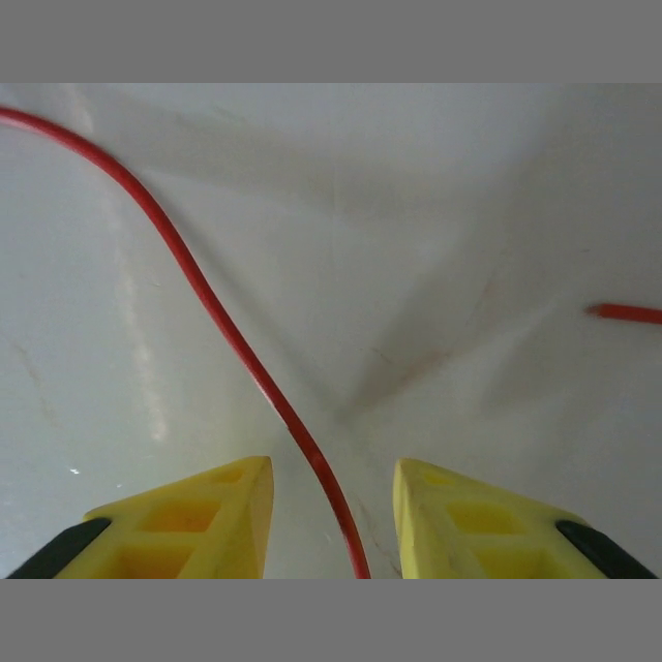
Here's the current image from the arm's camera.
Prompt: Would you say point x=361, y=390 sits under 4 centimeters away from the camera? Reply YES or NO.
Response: NO

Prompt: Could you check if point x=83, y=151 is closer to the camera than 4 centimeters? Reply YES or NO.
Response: NO

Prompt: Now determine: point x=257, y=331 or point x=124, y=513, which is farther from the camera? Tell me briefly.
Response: Point x=257, y=331, it's more distant.

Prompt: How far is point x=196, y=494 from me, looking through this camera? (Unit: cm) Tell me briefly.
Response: I'd say 7.2 centimeters.

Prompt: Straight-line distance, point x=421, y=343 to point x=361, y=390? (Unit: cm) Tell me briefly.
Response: 1.8 centimeters or so.

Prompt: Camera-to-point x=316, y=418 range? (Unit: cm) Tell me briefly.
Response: 9.7 centimeters from the camera.

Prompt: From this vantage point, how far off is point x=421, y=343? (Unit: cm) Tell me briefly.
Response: Its depth is about 9.3 centimeters.

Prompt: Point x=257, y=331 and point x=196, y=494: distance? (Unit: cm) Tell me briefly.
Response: ~3.6 centimeters

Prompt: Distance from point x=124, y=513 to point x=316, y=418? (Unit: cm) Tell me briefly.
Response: Somewhere around 4.4 centimeters.

